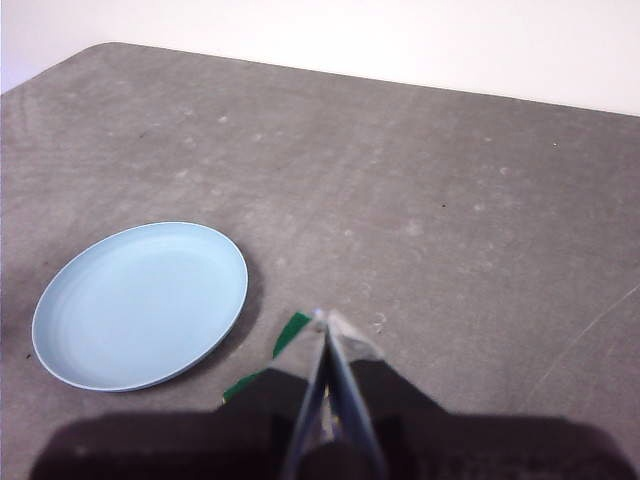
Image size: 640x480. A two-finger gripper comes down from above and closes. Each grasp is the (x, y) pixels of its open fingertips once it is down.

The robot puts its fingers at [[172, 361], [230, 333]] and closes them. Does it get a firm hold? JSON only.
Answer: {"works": false, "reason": "too_narrow"}

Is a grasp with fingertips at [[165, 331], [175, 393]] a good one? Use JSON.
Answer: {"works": true}

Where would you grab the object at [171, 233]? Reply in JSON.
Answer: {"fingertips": [[143, 331], [156, 401]]}

